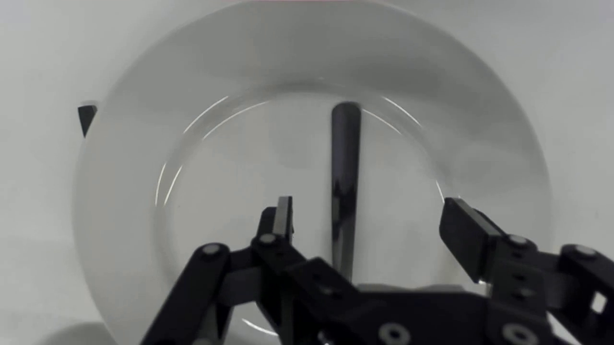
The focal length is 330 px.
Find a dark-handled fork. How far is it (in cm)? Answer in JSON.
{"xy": [347, 153], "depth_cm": 18.8}
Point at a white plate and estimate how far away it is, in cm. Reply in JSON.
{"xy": [139, 158], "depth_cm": 19.0}
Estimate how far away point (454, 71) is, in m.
0.173
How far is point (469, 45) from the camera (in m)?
0.178
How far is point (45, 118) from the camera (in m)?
0.202
